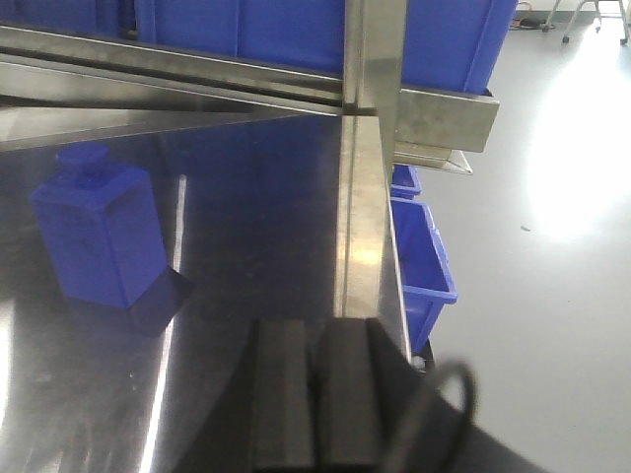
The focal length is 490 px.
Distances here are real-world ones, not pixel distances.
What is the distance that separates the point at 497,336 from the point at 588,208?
93.7 centimetres

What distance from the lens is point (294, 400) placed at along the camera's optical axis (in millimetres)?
82

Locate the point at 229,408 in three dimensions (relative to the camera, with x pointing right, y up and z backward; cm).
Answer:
(-1.4, -3.2, -8.2)

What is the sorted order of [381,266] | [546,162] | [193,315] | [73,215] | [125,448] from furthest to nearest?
[546,162] → [381,266] → [193,315] → [73,215] → [125,448]

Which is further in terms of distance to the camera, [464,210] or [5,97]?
[464,210]

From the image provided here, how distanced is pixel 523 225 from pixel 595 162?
78.8 cm

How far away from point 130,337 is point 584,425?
136.9 centimetres

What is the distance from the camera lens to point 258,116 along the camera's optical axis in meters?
0.56

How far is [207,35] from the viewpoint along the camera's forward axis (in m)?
0.60

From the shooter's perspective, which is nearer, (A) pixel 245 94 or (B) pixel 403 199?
(A) pixel 245 94

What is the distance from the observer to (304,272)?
0.32 m

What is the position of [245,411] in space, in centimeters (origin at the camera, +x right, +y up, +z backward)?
(-1.1, -3.1, -8.0)

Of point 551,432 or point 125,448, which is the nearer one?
point 125,448

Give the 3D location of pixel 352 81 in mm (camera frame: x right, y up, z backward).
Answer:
(42, 157, -547)

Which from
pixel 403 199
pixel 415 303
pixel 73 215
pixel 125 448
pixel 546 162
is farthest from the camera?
pixel 546 162

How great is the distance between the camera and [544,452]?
120.7 cm

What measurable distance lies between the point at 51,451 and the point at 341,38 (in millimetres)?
517

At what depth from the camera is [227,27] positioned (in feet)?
1.95

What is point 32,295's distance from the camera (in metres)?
0.29

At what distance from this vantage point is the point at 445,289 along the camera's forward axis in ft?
3.15

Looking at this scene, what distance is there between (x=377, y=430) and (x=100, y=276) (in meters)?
0.23

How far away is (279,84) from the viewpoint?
601 mm

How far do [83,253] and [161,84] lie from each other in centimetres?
36.5
